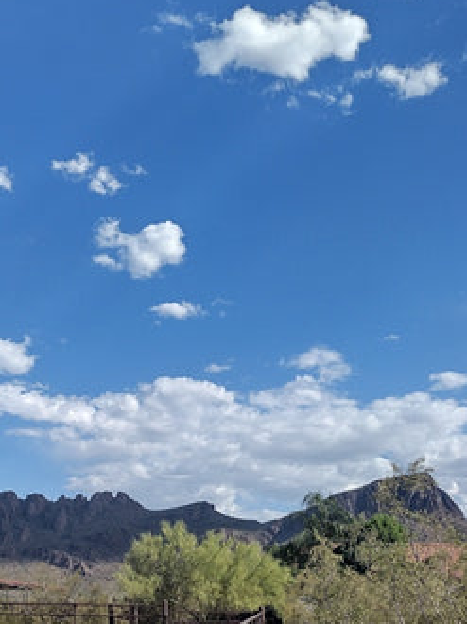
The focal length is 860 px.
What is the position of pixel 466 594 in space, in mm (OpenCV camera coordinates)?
(1703, 2091, 6318)

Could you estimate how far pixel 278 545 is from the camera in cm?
5653

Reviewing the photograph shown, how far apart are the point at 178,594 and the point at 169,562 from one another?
5.61ft

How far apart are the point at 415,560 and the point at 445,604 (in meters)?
2.17

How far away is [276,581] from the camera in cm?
3673

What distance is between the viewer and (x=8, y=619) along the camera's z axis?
25.9 meters

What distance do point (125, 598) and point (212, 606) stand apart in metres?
3.48

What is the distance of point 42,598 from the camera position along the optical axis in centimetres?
2892

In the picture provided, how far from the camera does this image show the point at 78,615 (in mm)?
22941

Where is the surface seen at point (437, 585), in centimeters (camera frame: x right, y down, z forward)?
(152, 206, 642)

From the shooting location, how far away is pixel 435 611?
6267 millimetres

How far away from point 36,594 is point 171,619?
4.97 metres

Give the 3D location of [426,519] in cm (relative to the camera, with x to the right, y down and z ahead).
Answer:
(214, 234, 968)

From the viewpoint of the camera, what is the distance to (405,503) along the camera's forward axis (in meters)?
11.4

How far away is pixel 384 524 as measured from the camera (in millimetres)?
49647

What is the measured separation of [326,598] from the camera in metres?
14.1
